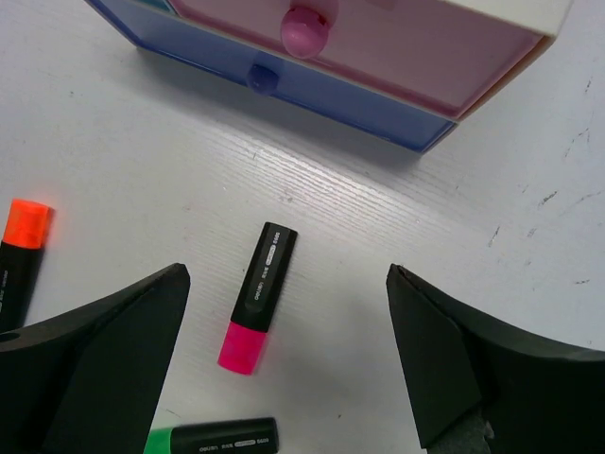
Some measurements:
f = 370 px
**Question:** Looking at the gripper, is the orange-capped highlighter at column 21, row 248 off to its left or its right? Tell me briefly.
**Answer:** Left.

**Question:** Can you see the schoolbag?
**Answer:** no

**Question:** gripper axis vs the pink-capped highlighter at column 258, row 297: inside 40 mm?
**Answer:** no

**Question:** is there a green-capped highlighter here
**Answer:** yes

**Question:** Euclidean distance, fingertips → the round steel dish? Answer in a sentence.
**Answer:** No round steel dish in view, so I can't say.

